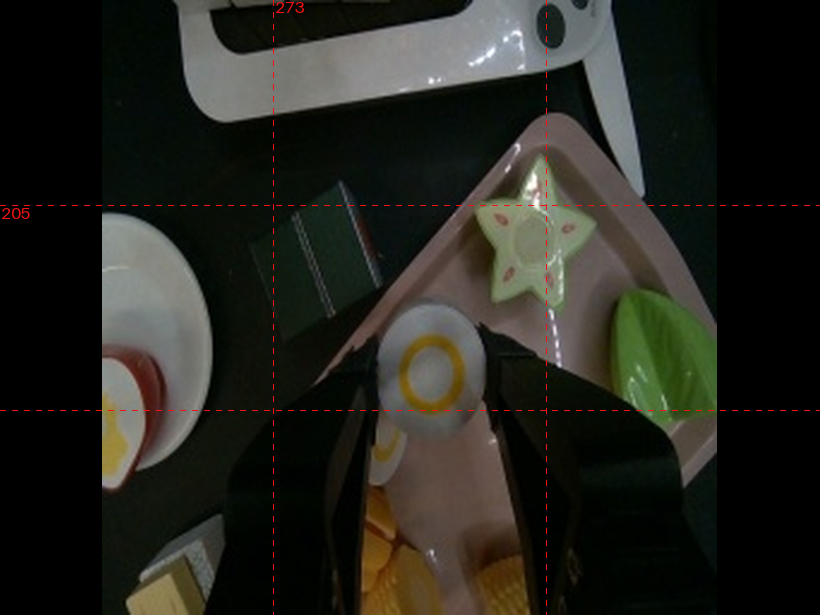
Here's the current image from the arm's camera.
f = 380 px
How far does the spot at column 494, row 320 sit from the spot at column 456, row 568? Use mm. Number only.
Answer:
120
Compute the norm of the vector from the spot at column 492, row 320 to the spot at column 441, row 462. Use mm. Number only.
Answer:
74
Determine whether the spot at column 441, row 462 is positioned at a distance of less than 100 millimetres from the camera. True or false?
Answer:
False.
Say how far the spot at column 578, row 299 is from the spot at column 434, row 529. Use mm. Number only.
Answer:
141
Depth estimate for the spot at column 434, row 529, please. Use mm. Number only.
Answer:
239
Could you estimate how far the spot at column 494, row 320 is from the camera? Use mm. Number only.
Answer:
235
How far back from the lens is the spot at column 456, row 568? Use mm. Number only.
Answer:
238
